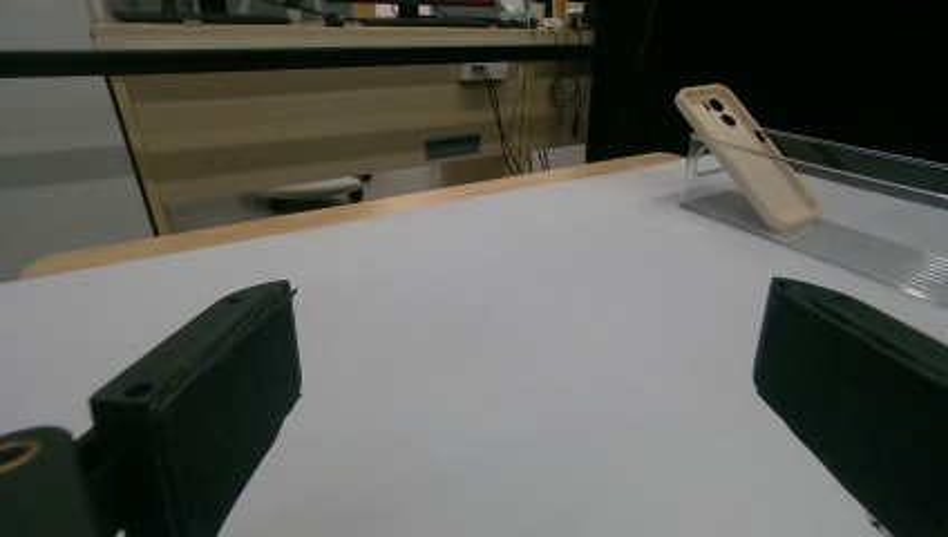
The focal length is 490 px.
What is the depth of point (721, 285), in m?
0.356
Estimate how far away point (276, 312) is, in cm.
8.3
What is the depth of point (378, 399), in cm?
24.4
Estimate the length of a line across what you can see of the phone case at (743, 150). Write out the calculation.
True size: about 17.5 cm
Edges: (693, 88), (802, 225)
Size in pixels = sqrt((802 - 693)^2 + (225 - 88)^2) = 175 px
